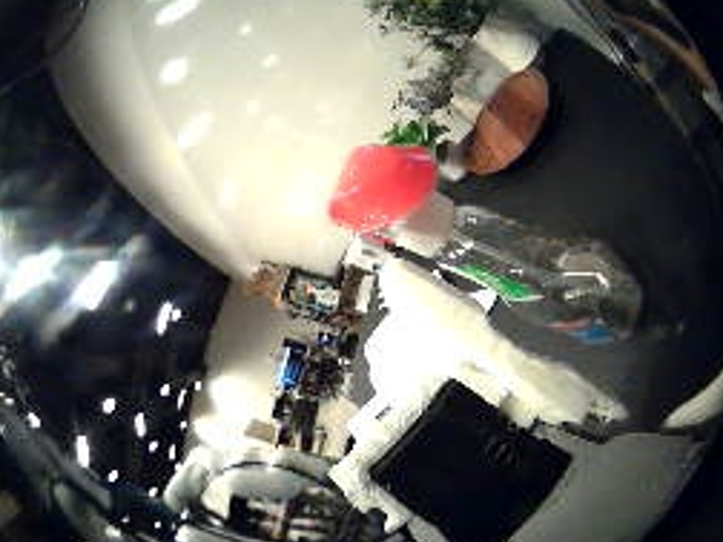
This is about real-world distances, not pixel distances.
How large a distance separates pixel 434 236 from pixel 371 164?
0.04m

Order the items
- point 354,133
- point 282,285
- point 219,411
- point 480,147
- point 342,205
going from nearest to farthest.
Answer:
point 342,205, point 480,147, point 354,133, point 282,285, point 219,411

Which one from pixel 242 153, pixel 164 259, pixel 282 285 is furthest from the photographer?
pixel 164 259

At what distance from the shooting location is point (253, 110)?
0.71 meters

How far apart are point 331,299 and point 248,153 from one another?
1180mm

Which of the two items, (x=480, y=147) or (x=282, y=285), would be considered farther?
(x=282, y=285)

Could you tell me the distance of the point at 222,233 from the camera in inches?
105.51

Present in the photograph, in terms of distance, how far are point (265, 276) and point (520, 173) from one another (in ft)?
8.88

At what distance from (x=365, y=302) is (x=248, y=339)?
17.484ft

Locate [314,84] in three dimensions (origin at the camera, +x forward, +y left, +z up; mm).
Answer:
(577, 161, 633)

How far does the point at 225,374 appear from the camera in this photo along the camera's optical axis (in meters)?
5.01

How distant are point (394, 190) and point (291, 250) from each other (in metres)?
2.23

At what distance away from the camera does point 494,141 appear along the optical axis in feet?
1.16

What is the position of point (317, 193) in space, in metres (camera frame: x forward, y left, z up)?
(1.175, 0.252, 0.438)

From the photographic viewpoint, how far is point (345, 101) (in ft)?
2.05

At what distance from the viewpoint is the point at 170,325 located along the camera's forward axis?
148.50 inches

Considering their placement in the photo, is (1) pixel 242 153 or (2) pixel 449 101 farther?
(1) pixel 242 153

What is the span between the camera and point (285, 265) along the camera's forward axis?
2.71 m

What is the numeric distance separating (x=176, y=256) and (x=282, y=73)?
474.5 cm

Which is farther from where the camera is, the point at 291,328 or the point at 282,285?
the point at 291,328

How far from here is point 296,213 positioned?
143.6cm

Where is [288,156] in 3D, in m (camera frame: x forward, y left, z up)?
(0.941, 0.355, 0.554)

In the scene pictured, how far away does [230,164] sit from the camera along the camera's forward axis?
108.0 cm
